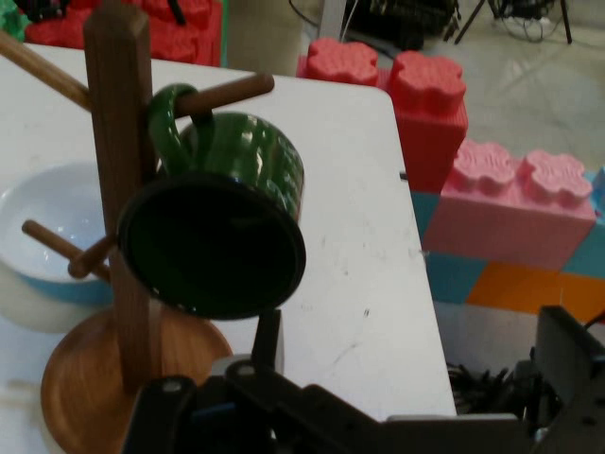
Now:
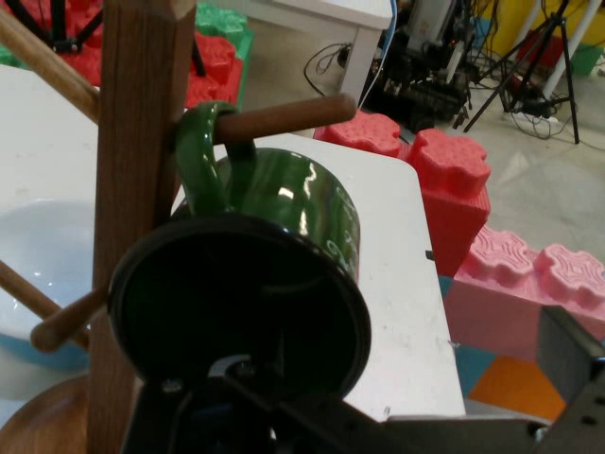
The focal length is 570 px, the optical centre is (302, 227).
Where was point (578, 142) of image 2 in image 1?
[570, 42]
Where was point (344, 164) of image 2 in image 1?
[322, 99]
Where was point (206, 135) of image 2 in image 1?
[169, 113]
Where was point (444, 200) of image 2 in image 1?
[423, 121]
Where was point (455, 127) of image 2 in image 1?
[446, 39]
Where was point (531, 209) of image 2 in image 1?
[524, 116]
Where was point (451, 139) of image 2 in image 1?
[428, 60]
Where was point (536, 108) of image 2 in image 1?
[527, 10]
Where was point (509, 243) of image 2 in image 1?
[493, 154]
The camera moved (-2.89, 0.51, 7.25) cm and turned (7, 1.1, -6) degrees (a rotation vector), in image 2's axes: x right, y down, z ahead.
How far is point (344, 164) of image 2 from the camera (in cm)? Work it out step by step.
Same point in image 1: (322, 99)
Lens distortion: small
Corrected for the turn = (322, 99) rotated by (-7, -1.1, 6) degrees = (320, 173)
Disparity in x = 320 - 344 = -24 px
Pixels from centre = 320 - 302 = 18 px
Depth = (focal length * move right - pixels from centre * move ahead) / disparity = (570 * (-2.89) - 18 * 7.25) / (-24) = (-1647.3 - 130.5) / (-24) = -1777.8 / (-24) = 74.1 cm
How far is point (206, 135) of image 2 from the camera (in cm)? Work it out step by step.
Same point in image 1: (169, 113)
Lens distortion: small
Corrected for the turn = (169, 113) rotated by (-7, -1.1, 6) degrees = (169, 170)
Disparity in x = 169 - 206 = -37 px
Pixels from centre = 169 - 302 = -133 px
Depth = (focal length * move right - pixels from centre * move ahead) / disparity = (570 * (-2.89) - (-133) * 7.25) / (-37) = (-1647.3 - (-964.25)) / (-37) = -683.05 / (-37) = 18.5 cm
